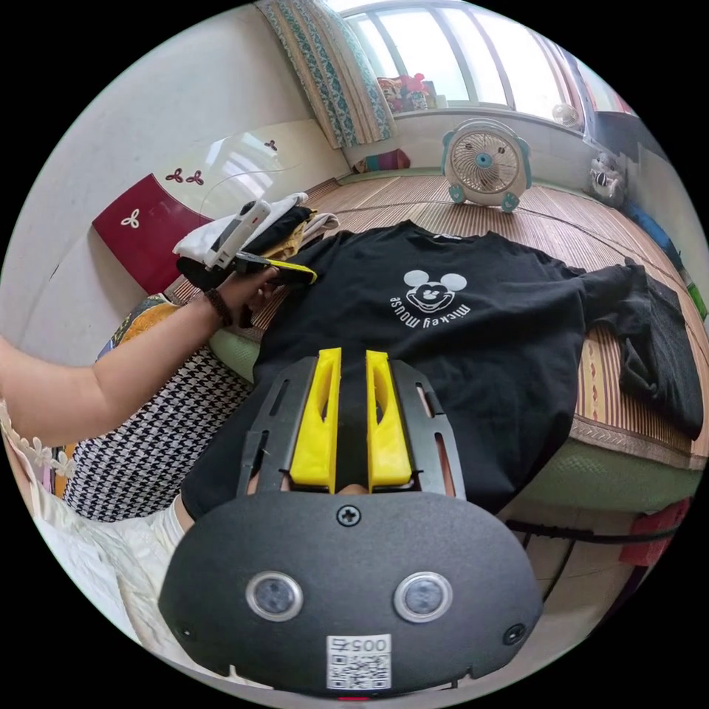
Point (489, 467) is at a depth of 8.2 inches.
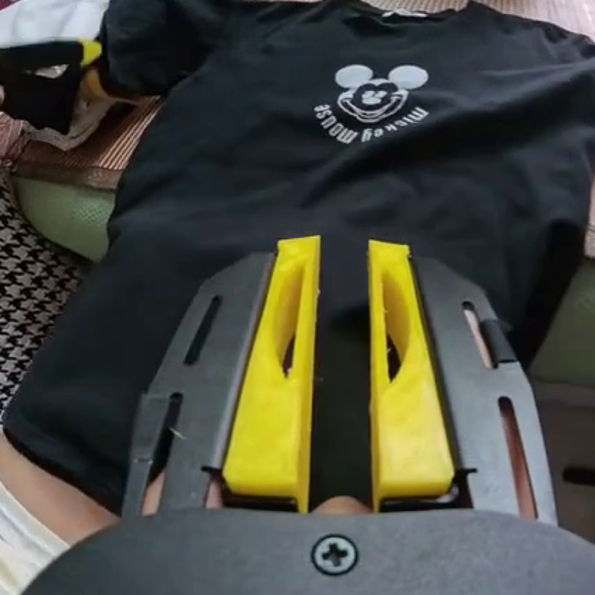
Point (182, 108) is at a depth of 23.4 inches.
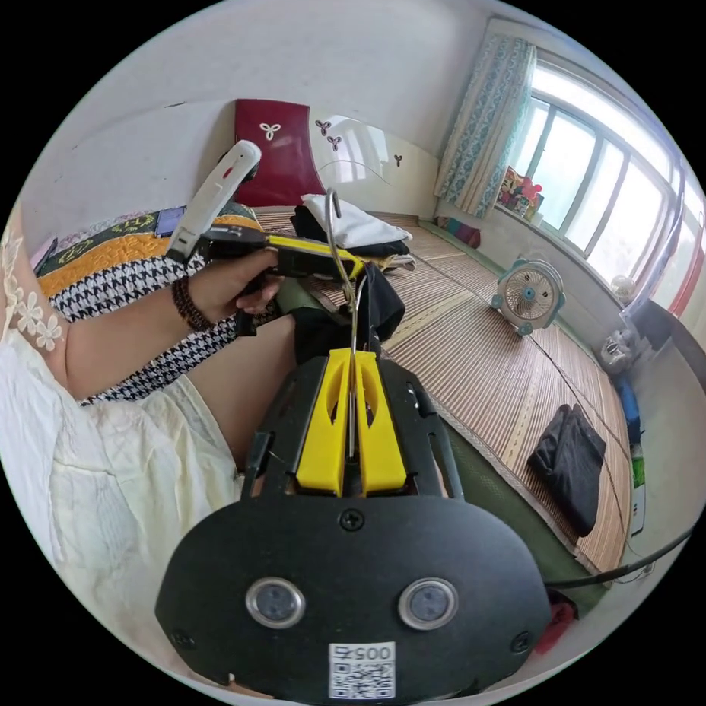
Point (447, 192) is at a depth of 63.3 inches.
